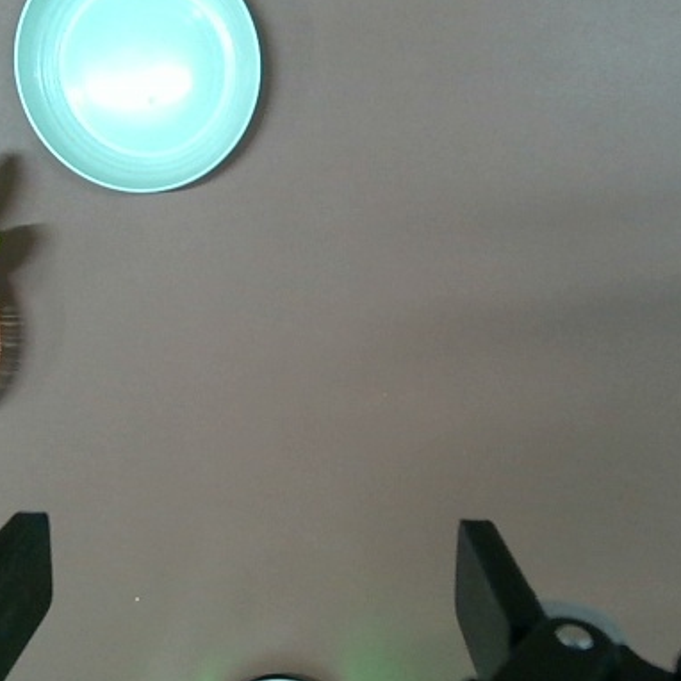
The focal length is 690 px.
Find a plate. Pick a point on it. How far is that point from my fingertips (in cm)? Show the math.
Where the fingertips would meet: at (254, 557), depth: about 16.4 cm
Plate: at (136, 38), depth: about 56.1 cm
Forward = object depth - fingertip depth = 56.1 - 16.4 = 39.7 cm
Right of the fingertips: about -12.1 cm
Down from the fingertips: about -27.3 cm
Distance = sqrt(forward^2 + right^2 + down^2) = sqrt(39.7^2 + (-12.1)^2 + (-27.3)^2) = 49.7 cm
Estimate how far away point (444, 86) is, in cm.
56.7
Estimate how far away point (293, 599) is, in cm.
67.9
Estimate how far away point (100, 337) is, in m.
0.625
